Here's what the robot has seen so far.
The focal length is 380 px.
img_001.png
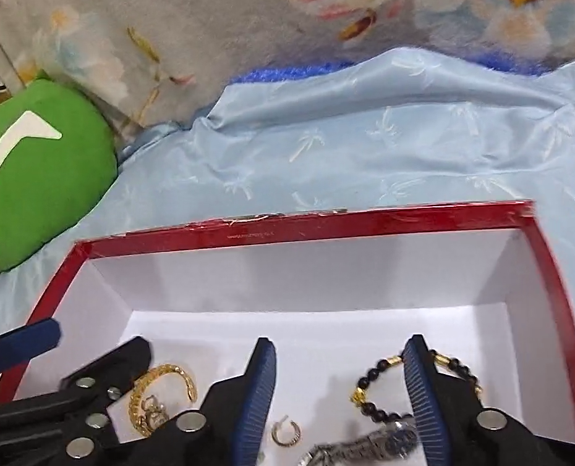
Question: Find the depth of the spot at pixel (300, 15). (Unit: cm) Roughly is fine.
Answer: About 41 centimetres

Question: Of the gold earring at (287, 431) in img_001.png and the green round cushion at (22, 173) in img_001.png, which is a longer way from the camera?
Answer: The green round cushion

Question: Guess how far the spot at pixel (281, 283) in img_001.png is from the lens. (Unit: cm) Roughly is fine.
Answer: About 26 centimetres

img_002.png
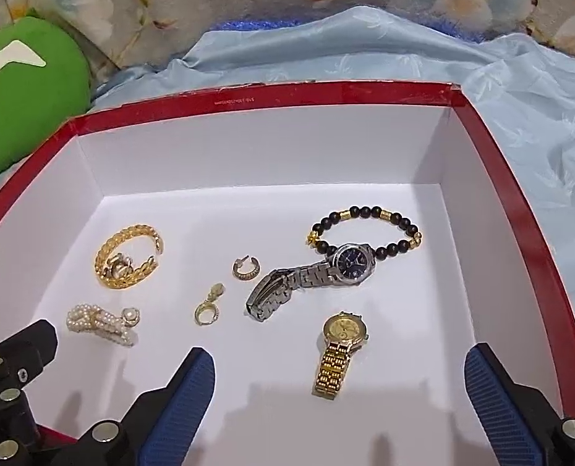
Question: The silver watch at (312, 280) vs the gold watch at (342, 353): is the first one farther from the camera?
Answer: Yes

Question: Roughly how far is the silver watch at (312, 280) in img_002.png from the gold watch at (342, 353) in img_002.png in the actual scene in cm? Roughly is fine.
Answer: About 6 centimetres

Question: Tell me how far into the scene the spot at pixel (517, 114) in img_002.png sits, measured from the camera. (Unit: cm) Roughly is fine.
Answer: About 36 centimetres

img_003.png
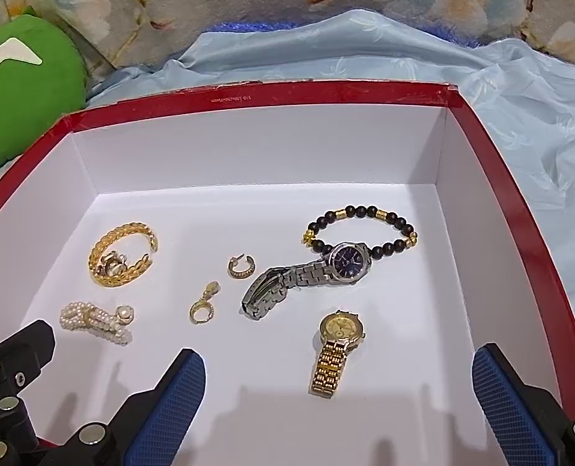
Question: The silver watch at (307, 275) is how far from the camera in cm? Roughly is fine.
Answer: About 23 centimetres

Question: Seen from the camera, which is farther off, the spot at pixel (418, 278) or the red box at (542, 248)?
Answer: The spot at pixel (418, 278)

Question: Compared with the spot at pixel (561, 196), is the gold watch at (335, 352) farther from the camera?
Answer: No

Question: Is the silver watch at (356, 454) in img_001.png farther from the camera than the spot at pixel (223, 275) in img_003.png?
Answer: No

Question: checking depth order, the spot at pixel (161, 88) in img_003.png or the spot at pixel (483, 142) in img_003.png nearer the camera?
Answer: The spot at pixel (483, 142) in img_003.png

